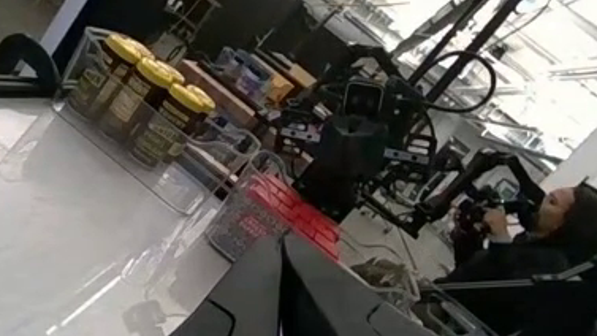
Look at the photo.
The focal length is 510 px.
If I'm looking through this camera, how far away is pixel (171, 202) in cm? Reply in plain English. Pixel (171, 202) appears at a camera distance of 60.9 cm.
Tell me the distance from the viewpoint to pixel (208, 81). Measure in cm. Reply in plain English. Pixel (208, 81) appears at a camera distance of 179.3 cm.
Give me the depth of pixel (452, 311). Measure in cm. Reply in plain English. The z-distance from the camera to pixel (452, 311) is 76.5 cm.
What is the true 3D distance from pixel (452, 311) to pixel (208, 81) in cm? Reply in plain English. Measured point to point, pixel (452, 311) and pixel (208, 81) are 126.8 cm apart.
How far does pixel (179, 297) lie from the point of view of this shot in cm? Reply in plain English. The camera sees pixel (179, 297) at a depth of 45.1 cm.
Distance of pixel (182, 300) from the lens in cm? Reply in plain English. Along the camera's viewing axis, pixel (182, 300) is 45.1 cm out.
